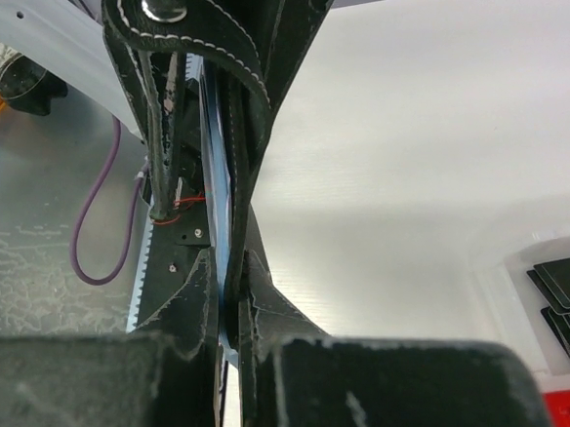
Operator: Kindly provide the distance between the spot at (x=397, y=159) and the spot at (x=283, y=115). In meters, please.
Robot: approximately 0.160 meters
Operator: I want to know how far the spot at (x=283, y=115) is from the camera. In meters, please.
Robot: approximately 0.569 meters
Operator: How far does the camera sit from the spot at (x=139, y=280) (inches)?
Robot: approximately 19.9 inches
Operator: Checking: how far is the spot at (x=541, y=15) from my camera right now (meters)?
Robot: approximately 0.553 meters
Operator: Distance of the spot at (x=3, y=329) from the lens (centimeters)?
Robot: approximately 51.4 centimeters
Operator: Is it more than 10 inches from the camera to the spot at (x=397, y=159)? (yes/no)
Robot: yes
